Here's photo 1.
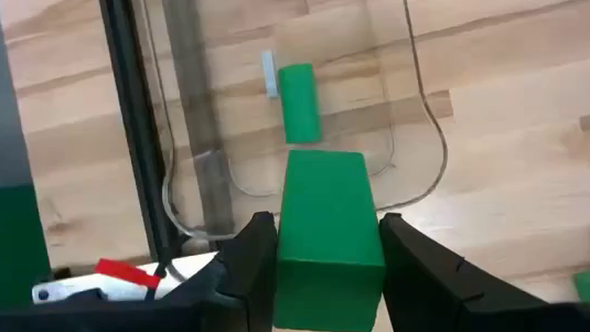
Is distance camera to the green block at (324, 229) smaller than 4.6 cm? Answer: No.
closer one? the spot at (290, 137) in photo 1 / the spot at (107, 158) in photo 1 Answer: The spot at (290, 137) in photo 1.
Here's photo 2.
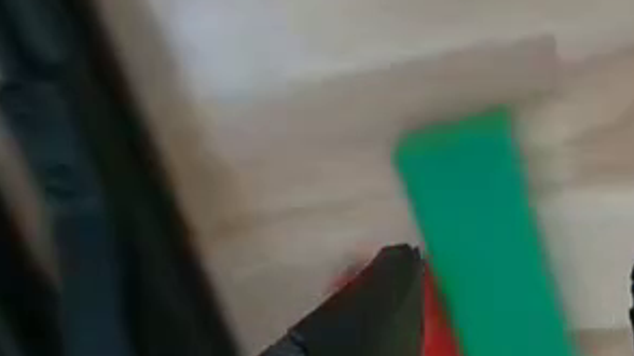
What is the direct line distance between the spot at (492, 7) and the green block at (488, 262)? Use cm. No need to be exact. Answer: Around 6 cm.
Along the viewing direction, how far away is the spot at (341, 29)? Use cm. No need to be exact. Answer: Around 18 cm.
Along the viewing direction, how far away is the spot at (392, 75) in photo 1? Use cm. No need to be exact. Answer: Around 30 cm.
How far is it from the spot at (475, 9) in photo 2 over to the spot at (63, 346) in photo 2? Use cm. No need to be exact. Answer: Around 13 cm.
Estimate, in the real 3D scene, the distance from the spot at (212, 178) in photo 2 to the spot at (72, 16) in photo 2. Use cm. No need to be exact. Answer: Around 6 cm.
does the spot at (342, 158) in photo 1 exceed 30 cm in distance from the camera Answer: No.
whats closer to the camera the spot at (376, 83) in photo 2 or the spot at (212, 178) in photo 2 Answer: The spot at (376, 83) in photo 2.
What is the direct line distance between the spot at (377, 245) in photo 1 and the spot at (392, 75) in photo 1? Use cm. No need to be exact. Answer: Around 23 cm.
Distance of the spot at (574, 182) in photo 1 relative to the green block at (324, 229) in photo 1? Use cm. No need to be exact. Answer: Around 29 cm.
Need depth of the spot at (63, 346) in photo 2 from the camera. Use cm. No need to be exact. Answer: Around 19 cm.
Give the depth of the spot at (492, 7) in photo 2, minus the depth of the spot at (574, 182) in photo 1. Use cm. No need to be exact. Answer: -12 cm.
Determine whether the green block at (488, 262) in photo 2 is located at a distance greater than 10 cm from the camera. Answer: Yes.
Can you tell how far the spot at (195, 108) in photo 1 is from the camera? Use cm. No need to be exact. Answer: Around 32 cm.
